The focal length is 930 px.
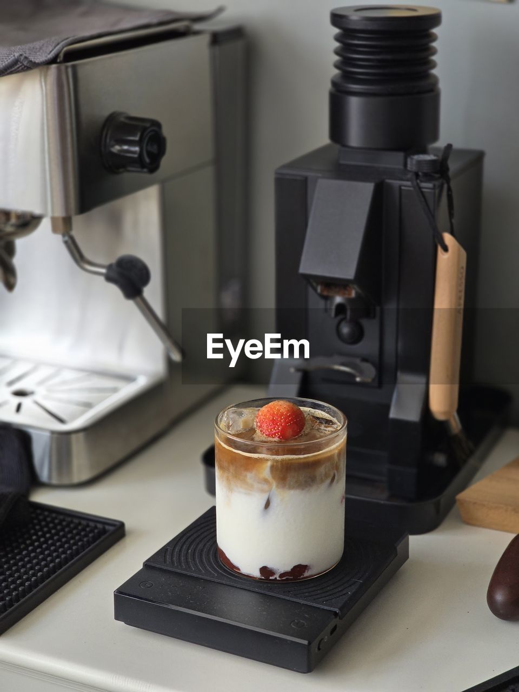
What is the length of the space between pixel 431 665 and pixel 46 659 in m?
0.31

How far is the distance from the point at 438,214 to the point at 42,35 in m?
0.48

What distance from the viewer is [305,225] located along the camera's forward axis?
95cm

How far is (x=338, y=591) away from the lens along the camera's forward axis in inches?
29.7

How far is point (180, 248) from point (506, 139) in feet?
1.35

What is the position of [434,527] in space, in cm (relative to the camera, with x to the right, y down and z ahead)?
(17, 18, 93)

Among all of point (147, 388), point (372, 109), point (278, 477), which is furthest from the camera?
point (147, 388)

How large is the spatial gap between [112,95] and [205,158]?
22cm

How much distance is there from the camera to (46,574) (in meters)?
0.83

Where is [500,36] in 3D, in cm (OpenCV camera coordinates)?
(28, -36, 108)

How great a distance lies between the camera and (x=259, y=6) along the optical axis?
1.20 metres

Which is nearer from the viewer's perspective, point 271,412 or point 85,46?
point 271,412

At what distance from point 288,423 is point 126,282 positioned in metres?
0.30

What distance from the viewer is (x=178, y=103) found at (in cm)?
107

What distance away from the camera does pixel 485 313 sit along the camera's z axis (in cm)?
119

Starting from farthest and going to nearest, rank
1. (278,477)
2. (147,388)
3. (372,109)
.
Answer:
(147,388), (372,109), (278,477)

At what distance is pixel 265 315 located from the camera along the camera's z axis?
1319 mm

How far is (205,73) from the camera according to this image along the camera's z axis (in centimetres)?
112

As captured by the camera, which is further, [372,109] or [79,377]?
[79,377]

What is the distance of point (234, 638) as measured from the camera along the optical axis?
2.37 feet

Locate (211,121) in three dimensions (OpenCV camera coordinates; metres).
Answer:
(-0.06, -0.28, 1.15)

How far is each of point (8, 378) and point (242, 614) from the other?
0.54 m
